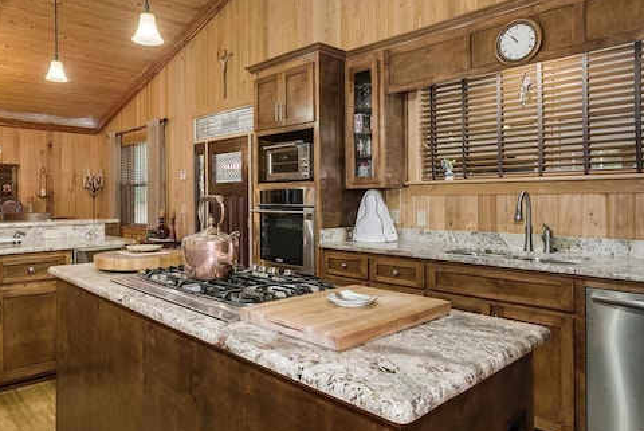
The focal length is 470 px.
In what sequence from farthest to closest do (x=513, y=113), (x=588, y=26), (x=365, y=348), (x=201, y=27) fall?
(x=201, y=27) → (x=513, y=113) → (x=588, y=26) → (x=365, y=348)

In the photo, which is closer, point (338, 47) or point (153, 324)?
point (153, 324)

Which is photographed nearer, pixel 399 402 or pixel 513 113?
pixel 399 402

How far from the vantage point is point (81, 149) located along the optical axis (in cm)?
824

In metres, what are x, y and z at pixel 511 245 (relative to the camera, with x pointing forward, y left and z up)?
(3.18, -1.27, -0.20)

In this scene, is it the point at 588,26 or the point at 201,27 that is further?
the point at 201,27

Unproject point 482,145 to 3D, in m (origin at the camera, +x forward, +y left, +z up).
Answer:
(3.32, -1.12, 0.49)

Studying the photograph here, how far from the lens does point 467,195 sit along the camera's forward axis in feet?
11.2

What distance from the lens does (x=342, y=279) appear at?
343cm

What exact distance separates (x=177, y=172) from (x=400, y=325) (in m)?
5.38

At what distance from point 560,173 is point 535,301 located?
937 millimetres

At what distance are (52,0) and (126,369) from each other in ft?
16.1

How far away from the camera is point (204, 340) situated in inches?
47.5

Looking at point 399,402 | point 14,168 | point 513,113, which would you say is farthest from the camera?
point 14,168

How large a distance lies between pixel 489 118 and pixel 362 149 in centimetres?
97

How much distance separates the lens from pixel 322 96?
3.67 m

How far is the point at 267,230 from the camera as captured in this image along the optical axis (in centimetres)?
414

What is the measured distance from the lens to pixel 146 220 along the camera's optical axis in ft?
22.0

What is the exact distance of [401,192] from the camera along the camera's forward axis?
149 inches

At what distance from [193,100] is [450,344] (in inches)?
211

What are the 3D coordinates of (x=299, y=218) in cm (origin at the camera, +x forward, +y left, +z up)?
(379, 18, -2)

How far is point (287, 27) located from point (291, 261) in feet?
7.68

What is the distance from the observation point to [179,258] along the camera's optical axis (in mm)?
2262
